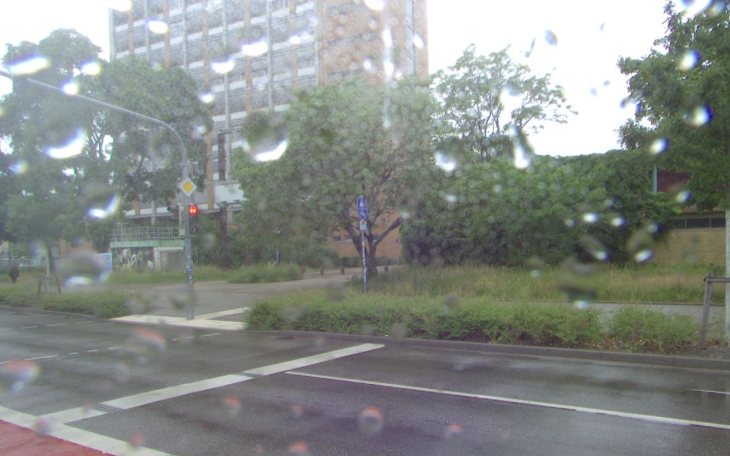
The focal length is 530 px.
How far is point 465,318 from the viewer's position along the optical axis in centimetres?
968

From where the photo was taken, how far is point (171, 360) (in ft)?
28.9

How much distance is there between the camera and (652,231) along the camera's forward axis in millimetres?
24699

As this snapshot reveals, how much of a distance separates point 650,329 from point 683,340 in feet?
2.11

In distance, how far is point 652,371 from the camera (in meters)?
7.40

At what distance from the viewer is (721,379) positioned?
22.0 ft

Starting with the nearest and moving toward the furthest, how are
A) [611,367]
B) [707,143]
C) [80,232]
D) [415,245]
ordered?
1. [611,367]
2. [707,143]
3. [415,245]
4. [80,232]

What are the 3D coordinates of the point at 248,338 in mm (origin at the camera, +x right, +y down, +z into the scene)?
(-2738, 2517, 12450)

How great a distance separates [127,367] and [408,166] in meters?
13.7

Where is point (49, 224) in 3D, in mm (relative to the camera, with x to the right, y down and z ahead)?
(-11676, -95, 20217)

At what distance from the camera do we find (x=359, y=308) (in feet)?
36.2

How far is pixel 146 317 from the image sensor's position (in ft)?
52.9

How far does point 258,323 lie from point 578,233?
18.5 metres

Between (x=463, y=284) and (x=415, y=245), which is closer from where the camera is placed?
(x=463, y=284)

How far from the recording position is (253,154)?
19188 millimetres

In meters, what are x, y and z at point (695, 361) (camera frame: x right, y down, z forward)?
(4.73, 1.84, 7.27)

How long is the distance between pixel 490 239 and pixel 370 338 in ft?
54.8

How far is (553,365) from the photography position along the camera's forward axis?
846 cm

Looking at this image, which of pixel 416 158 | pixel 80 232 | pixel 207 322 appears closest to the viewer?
pixel 207 322

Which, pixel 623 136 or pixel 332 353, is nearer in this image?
pixel 623 136

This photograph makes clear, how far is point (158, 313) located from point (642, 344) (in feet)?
45.8

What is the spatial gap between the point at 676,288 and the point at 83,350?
14.4 m

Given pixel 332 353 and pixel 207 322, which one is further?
pixel 207 322
